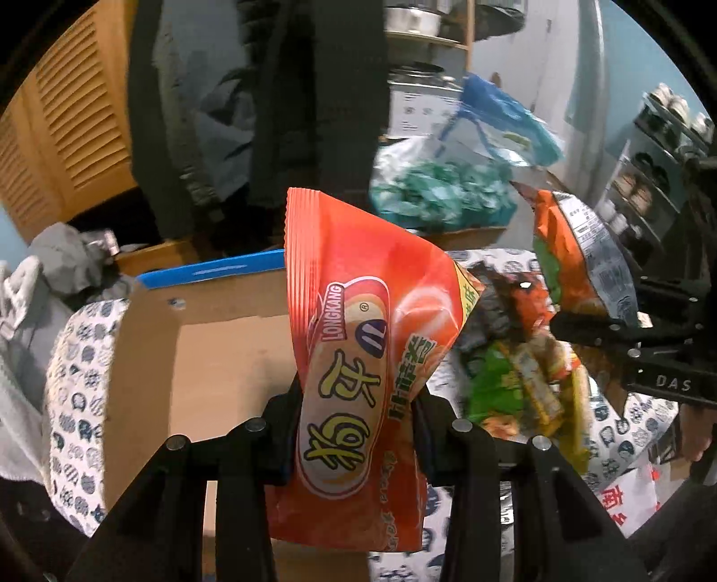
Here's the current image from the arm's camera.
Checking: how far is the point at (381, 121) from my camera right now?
15.0 in
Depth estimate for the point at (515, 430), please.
8.5 in
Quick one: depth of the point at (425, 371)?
3.9 in
